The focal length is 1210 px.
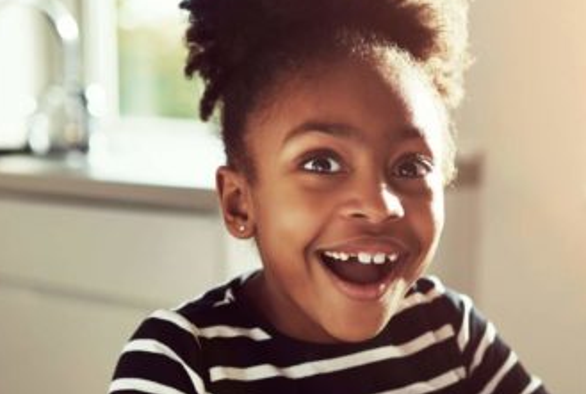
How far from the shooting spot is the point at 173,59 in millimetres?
2827

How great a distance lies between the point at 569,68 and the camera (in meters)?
1.79

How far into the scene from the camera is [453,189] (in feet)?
6.10

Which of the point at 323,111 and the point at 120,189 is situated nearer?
the point at 323,111

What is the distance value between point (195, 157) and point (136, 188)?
19.5 inches

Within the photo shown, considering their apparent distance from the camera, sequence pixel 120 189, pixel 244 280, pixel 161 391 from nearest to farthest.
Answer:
pixel 161 391
pixel 244 280
pixel 120 189

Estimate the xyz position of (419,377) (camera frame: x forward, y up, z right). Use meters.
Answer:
(1.00, -0.15, 0.10)

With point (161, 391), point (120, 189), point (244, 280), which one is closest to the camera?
point (161, 391)

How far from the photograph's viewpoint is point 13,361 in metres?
2.21

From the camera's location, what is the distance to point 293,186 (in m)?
0.87

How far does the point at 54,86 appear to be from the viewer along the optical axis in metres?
2.98

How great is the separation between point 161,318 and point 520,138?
1089 mm

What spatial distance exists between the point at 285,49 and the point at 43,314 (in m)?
1.32

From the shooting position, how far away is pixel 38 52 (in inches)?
117

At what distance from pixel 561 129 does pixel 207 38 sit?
95 centimetres

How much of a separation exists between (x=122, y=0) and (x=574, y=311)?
1526mm

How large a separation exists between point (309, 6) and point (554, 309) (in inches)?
41.1

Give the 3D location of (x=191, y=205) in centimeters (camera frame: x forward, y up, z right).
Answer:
(184, -1, -15)

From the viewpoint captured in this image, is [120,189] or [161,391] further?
[120,189]

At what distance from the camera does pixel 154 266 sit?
1912 mm

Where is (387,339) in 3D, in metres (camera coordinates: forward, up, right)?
(1.00, -0.12, 0.08)

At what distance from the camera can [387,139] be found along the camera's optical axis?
2.84 ft

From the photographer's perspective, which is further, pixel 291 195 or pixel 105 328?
pixel 105 328
